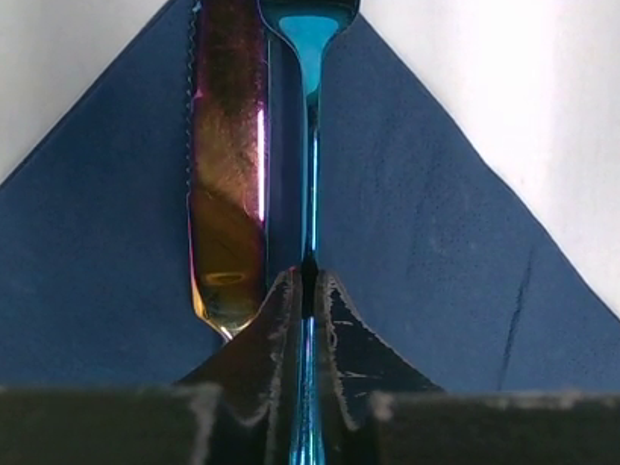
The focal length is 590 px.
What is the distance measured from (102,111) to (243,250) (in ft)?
0.15

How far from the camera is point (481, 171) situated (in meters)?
0.17

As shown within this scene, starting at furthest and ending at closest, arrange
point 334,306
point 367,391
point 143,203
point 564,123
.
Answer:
point 564,123
point 143,203
point 334,306
point 367,391

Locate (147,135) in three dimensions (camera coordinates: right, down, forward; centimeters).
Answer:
(-3.8, -2.3, 13.8)

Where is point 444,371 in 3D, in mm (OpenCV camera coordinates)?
(42, 43, 185)

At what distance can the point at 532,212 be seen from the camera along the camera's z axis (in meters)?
0.18

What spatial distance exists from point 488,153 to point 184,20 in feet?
0.30

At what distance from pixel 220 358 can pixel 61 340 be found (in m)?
0.07

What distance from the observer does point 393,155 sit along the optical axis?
0.16 meters

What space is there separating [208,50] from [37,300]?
0.07 meters

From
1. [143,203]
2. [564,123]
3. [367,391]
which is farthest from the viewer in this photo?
[564,123]

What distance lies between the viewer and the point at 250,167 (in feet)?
0.47

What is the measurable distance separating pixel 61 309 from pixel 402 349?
0.314 ft

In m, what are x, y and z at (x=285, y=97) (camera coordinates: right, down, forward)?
(-0.006, -0.033, 0.144)

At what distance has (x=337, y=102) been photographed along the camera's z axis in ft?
0.49

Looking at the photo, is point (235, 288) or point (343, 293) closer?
point (343, 293)

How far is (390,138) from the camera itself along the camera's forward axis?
0.514 feet

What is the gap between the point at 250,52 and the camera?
0.14 metres

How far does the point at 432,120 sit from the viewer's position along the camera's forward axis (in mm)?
159

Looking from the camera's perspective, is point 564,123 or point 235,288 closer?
point 235,288

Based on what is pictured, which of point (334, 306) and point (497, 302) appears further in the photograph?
point (497, 302)

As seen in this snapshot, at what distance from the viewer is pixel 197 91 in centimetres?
13.6

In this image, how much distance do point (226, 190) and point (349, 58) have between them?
45 mm
